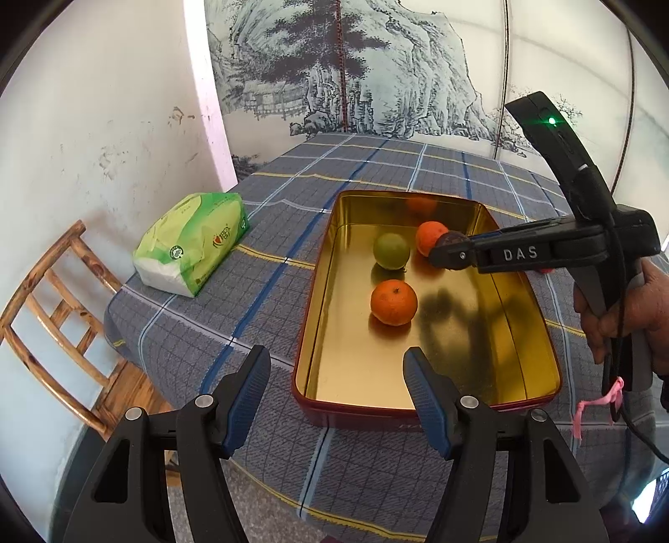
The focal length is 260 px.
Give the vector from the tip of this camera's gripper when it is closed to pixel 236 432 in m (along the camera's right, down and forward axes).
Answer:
(-0.030, 0.010, -0.066)

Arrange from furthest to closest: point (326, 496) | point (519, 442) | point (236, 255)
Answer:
point (236, 255) > point (326, 496) > point (519, 442)

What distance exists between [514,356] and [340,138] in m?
0.669

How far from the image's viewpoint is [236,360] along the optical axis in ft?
0.642

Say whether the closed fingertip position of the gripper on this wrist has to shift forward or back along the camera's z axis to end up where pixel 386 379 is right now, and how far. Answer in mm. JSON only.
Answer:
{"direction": "forward", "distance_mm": 50}

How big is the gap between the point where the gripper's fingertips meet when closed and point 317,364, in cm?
6.8

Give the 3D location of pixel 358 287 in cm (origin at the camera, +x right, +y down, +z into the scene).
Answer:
(2.2, 0.5, 24.6)

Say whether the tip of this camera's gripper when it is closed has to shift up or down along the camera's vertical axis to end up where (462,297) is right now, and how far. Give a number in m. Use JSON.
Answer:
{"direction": "up", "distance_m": 0.021}

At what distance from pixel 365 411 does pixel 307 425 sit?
0.062m

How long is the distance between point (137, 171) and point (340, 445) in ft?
3.108

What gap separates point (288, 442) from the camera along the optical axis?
6.04 inches

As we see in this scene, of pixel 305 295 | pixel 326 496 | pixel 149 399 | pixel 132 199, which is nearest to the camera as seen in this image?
pixel 326 496

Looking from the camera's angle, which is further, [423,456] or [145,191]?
[145,191]

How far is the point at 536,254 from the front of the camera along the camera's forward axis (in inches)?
4.14

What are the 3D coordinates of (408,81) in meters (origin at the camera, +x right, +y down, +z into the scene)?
(0.214, -0.596, 0.564)

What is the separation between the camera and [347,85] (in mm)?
621

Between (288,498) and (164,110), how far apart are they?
42.23 inches

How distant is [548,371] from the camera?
0.127m

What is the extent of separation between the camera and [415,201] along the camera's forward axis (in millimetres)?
281

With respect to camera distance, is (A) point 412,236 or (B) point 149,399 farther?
(B) point 149,399

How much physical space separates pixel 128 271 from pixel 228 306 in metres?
0.768

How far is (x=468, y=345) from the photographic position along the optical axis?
19.5 cm

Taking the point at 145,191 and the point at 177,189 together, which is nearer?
the point at 145,191

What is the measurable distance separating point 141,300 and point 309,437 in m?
0.249

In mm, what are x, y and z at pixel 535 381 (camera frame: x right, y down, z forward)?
(152, 75, 141)

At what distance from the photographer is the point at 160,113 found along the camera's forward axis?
597 millimetres

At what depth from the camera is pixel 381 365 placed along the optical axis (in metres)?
0.189
